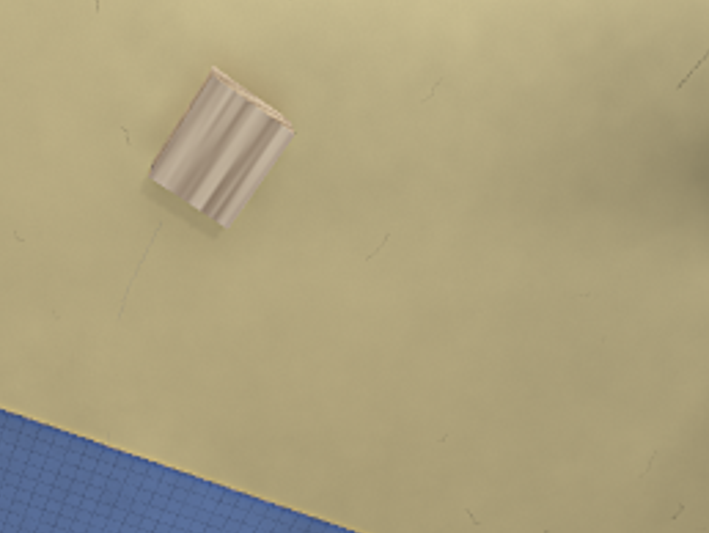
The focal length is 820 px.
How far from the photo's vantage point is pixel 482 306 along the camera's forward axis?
36.3cm

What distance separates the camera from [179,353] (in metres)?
0.351

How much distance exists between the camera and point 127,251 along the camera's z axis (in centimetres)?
33.1

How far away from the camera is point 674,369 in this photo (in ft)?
1.269

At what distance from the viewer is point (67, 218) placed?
1.059 feet
